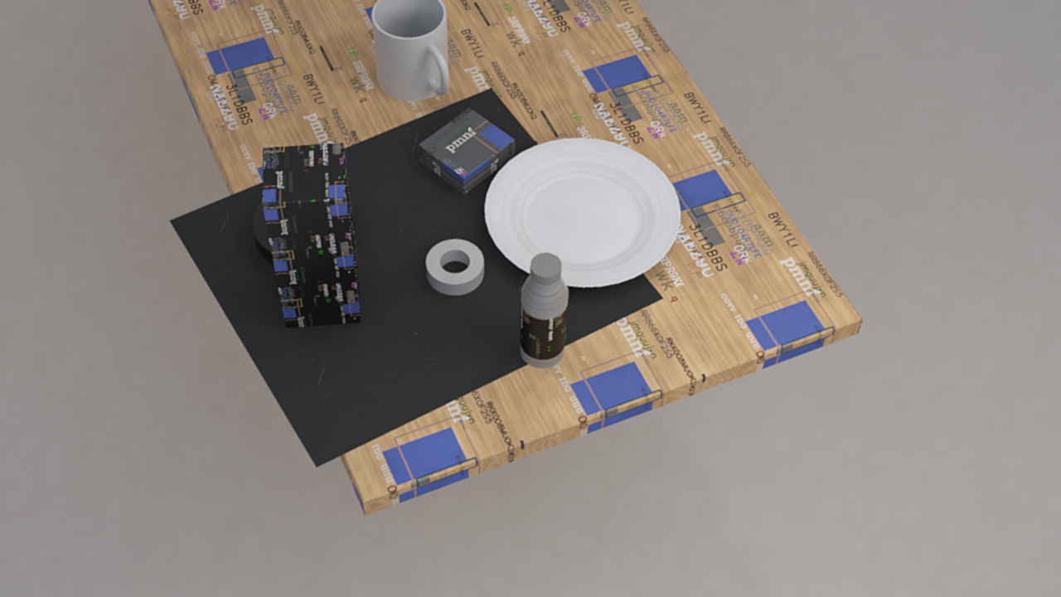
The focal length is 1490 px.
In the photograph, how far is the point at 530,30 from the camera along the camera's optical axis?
5.954ft

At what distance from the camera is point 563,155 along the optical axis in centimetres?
167.0

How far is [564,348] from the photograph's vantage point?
151.1 centimetres

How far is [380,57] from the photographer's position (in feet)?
5.592

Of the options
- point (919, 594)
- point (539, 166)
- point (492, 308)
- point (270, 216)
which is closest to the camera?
point (270, 216)

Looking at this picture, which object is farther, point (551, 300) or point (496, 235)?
point (496, 235)

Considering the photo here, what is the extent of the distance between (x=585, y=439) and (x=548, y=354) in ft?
2.377

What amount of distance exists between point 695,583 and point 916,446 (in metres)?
0.411

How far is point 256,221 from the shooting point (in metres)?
1.590

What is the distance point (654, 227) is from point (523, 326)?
0.224 m

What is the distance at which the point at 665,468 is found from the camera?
2.170 metres

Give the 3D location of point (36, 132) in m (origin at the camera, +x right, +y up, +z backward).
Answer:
(-0.848, 0.285, -2.551)

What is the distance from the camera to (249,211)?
1.630m

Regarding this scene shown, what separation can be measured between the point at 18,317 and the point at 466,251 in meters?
1.038

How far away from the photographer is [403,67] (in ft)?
5.563

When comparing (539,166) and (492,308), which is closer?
(492,308)

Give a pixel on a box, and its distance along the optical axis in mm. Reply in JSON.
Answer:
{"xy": [312, 234], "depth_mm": 1420}

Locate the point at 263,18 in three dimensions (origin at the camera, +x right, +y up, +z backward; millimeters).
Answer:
(-327, 342, -1818)
